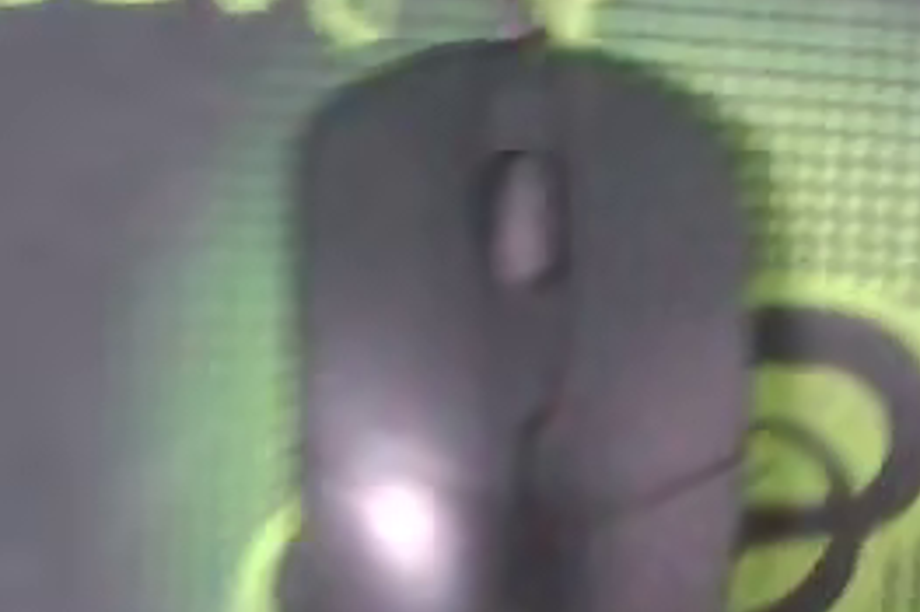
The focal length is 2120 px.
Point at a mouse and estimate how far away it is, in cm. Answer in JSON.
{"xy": [515, 229], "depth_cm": 26.5}
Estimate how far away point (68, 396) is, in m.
0.293
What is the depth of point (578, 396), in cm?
26.3
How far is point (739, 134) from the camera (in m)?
0.287
